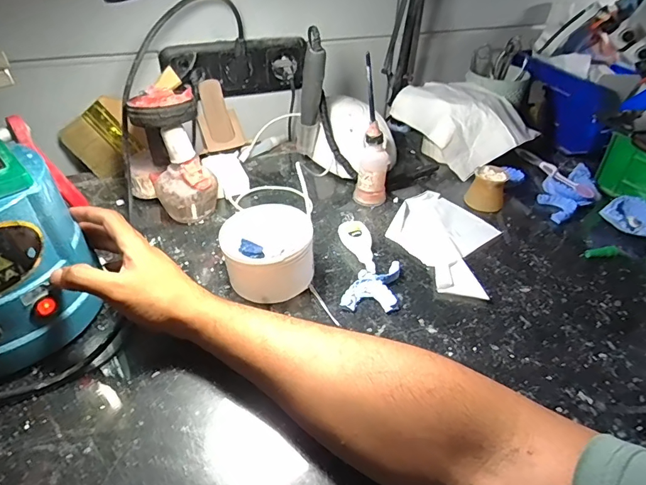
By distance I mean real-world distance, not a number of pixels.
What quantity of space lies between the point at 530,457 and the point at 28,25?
2.408ft

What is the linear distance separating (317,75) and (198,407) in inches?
16.45

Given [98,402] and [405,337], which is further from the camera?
[405,337]

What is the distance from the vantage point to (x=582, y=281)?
0.487 m

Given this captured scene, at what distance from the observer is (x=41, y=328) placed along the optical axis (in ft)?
1.212

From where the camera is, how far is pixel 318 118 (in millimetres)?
622

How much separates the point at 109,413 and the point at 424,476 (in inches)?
9.69

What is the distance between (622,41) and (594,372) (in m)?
0.504

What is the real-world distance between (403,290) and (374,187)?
0.539 feet

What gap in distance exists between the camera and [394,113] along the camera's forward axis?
27.16 inches

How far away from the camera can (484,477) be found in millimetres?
265

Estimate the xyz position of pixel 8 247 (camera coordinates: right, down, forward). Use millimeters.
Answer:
(-238, 4, 331)

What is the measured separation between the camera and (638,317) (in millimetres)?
444

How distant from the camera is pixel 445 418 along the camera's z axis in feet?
0.909

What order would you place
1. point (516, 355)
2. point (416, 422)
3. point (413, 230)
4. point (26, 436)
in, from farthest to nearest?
point (413, 230)
point (516, 355)
point (26, 436)
point (416, 422)

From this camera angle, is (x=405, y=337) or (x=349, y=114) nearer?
(x=405, y=337)

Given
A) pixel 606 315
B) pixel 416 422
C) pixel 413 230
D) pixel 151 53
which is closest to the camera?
pixel 416 422

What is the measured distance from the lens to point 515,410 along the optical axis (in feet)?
0.900

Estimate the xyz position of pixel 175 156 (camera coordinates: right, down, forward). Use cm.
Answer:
(-17.0, -10.0, 50.5)

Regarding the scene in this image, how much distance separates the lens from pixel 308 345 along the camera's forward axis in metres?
0.330

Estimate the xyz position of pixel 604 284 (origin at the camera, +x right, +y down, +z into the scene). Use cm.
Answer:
(31.0, 4.6, 48.1)

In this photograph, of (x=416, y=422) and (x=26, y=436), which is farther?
(x=26, y=436)

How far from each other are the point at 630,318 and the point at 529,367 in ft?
0.452
